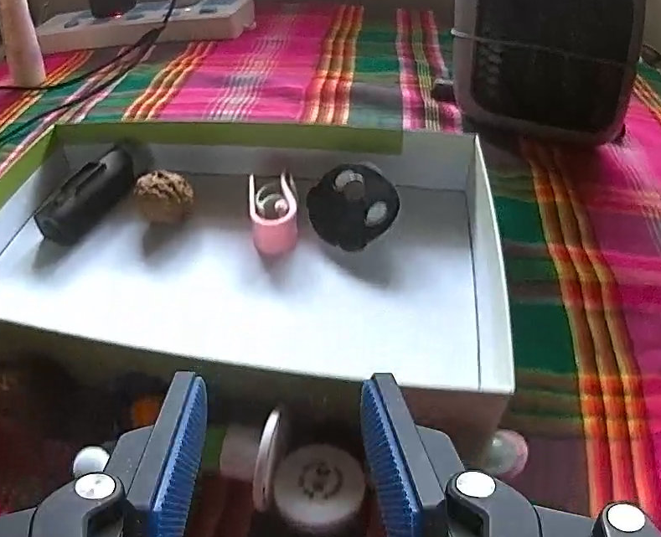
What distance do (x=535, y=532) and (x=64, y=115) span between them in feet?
1.329

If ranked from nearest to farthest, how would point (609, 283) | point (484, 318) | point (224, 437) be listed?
point (224, 437)
point (484, 318)
point (609, 283)

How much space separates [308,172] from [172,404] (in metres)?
0.185

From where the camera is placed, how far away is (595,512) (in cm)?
14.5

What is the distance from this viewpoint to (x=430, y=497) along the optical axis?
78mm

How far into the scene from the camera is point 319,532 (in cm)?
13.3

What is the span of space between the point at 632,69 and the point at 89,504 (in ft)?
1.070

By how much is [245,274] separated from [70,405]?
0.094 m

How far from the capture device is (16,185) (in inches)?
9.44

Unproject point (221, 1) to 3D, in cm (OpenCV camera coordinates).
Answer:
(-10.7, -27.6, 47.2)

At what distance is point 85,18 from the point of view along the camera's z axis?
0.478 m

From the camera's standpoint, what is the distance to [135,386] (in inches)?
6.37

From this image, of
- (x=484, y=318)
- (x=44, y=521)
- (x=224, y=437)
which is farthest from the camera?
(x=484, y=318)

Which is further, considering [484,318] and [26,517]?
[484,318]

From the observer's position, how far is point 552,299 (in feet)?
0.700

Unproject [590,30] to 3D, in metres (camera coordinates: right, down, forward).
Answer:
(0.152, -0.133, 0.246)

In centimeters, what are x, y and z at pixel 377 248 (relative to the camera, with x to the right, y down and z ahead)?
(2.1, -0.9, 23.5)

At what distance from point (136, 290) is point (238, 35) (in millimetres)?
335

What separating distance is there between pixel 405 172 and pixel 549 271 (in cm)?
8.8

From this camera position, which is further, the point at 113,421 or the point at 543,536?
the point at 113,421

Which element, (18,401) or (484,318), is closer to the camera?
(18,401)

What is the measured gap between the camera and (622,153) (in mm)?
305

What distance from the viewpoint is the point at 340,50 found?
422 mm
